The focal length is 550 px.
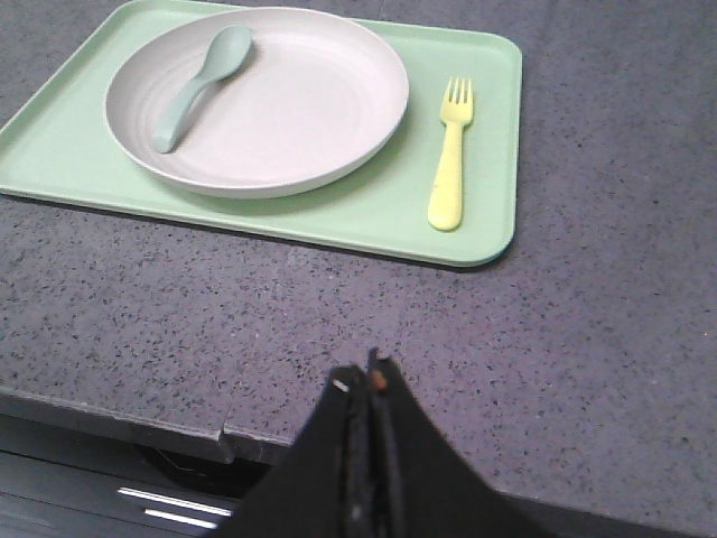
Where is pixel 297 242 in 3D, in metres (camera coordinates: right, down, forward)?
(-0.038, -0.009, 0.363)

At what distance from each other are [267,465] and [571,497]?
0.170 m

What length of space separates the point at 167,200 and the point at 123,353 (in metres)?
0.117

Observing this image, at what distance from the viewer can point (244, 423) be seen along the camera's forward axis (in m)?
0.286

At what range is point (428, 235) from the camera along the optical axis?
363 mm

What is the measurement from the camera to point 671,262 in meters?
0.351

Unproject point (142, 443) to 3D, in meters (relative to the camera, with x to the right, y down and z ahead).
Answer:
(-0.116, 0.102, 0.304)

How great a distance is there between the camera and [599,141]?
0.425m

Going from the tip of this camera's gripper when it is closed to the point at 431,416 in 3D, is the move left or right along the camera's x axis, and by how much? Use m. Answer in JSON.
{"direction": "right", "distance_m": 0.037}

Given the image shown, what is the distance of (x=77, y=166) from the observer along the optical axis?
402 mm

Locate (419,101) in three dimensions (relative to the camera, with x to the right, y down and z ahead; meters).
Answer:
(0.053, -0.127, 0.454)

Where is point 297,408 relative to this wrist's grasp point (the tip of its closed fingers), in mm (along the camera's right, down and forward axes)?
(-33, 48, 175)

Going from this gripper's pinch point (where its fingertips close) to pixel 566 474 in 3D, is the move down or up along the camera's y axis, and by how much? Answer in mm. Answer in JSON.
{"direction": "down", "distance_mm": 74}

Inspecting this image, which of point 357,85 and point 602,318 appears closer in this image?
point 602,318

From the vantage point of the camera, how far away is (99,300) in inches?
13.13

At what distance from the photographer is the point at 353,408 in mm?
93

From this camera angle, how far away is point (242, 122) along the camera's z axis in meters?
0.430

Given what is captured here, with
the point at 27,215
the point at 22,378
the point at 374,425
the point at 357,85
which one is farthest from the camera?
the point at 357,85

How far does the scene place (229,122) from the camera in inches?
16.92

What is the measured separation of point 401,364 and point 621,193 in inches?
8.22

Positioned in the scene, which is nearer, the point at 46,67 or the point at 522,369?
the point at 522,369

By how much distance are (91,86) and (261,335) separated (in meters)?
0.288

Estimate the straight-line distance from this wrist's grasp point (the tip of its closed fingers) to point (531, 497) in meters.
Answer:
0.187

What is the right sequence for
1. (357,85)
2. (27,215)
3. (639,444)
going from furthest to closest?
(357,85), (27,215), (639,444)

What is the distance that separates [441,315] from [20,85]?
0.403m

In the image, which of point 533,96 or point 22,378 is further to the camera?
point 533,96

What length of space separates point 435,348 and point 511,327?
47 mm
